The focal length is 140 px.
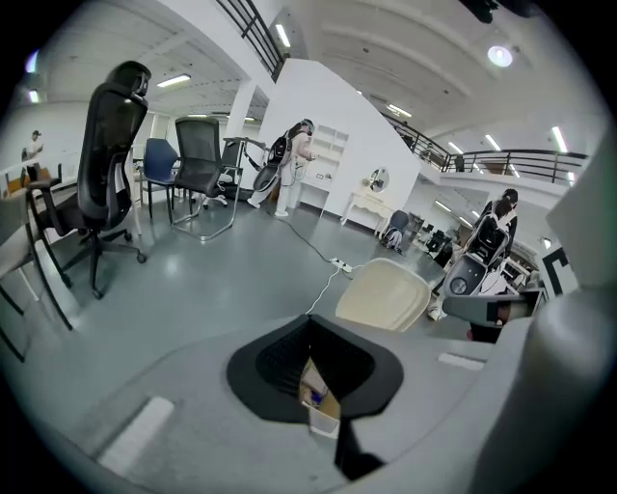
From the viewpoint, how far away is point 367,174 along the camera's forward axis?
311.5cm

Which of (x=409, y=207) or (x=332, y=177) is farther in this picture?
(x=409, y=207)

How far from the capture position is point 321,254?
5.508 feet

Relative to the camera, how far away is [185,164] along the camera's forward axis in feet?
3.275

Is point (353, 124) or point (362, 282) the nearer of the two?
point (362, 282)

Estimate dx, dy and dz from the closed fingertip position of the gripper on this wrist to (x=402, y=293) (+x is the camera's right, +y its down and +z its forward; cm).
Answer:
(22.3, 6.6, 19.8)

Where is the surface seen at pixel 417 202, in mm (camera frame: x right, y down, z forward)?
(5061, -1944, 5619)

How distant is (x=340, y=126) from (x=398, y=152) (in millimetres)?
1504

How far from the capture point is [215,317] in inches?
25.89

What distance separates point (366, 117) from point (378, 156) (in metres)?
0.980

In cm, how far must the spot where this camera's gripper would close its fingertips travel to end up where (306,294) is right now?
98.1

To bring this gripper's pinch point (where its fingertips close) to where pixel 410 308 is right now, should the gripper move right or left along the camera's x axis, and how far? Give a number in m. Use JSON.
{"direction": "right", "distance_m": 0.249}

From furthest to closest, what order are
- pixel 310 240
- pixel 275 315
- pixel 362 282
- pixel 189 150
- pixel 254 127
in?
pixel 254 127 → pixel 310 240 → pixel 189 150 → pixel 275 315 → pixel 362 282

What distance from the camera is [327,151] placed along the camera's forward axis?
301.0 centimetres

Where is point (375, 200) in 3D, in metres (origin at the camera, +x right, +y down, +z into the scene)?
(1.634, -1.063, 3.235)

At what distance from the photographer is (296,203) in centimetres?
322.3

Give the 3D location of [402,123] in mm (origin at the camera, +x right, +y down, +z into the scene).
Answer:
(3321, -4244, 3667)

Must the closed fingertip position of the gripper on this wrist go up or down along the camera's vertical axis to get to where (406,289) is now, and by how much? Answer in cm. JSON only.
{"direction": "down", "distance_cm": 5.5}

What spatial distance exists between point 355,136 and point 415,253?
338.7 cm

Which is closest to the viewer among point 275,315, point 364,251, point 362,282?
point 362,282

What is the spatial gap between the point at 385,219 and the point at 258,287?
3.372 meters

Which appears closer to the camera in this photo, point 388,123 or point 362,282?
point 362,282

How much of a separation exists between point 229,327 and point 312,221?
2332 mm

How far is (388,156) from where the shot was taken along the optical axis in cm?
289.3

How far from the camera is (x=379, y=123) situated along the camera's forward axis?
2.613 meters

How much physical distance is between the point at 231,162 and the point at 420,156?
6.223 meters

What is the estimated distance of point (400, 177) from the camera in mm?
3048
